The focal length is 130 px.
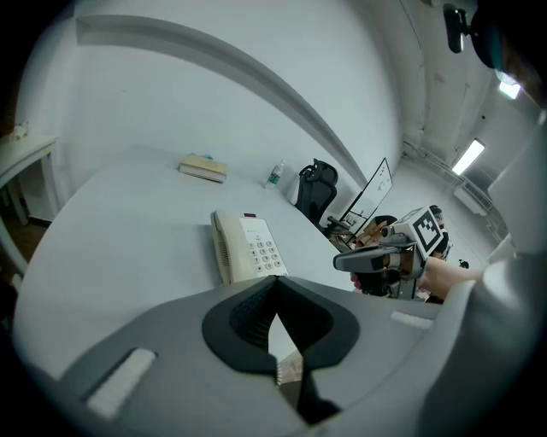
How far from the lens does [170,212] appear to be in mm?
312

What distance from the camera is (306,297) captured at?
0.225ft

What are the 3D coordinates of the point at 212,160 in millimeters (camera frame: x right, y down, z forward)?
(-392, -353, 720)

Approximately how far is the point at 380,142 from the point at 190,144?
9.181ft

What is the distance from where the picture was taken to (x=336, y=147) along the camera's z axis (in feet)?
4.829

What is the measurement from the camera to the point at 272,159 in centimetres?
117.4

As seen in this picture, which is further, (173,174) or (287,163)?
(287,163)

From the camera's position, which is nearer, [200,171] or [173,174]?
[173,174]

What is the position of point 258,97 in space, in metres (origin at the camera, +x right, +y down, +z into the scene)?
(-0.130, -0.917, 0.780)

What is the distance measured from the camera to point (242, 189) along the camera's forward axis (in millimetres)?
698

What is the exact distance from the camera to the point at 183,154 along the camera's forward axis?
2.472 ft

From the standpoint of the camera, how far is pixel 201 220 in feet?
1.173

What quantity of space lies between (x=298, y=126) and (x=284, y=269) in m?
1.298

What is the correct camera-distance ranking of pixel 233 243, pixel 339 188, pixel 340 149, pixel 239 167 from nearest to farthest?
pixel 233 243 → pixel 239 167 → pixel 340 149 → pixel 339 188

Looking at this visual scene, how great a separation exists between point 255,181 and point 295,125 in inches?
27.83

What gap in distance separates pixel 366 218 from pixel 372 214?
9.48 inches

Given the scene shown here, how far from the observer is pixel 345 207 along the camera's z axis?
2.612 metres
